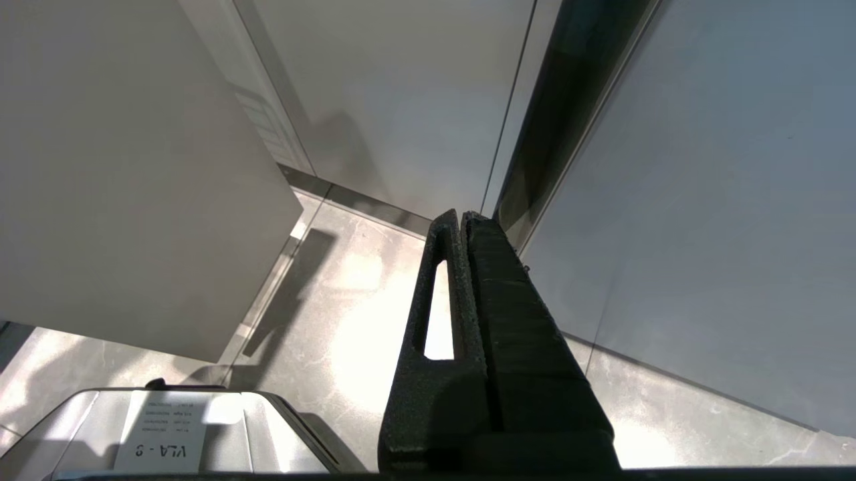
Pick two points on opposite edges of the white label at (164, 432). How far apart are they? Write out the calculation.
True span ≈ 10.2 cm
Edge pixels: (124, 426), (203, 438)
Span in pixels = √((203 − 124)² + (438 − 426)²) = 80 px
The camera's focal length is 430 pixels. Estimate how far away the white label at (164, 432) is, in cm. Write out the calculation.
Depth = focal length × true span ÷ span in pixels = 430 × 10.2 ÷ 80 = 54.8 cm
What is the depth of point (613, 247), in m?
0.452
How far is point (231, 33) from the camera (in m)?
0.516
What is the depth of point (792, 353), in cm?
52.1
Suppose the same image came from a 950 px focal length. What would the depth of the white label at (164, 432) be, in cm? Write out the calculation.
Depth = focal length × true span ÷ span in pixels = 950 × 10.2 ÷ 80 = 121.1 cm
